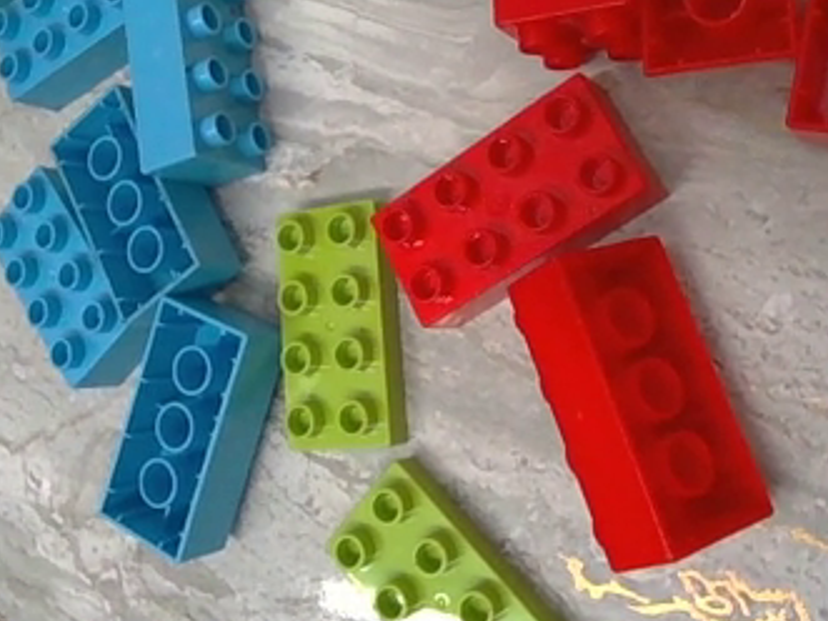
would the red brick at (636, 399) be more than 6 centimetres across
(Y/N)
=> N
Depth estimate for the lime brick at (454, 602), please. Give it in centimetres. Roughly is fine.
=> 23 centimetres
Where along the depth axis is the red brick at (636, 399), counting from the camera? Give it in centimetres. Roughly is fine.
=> 20 centimetres
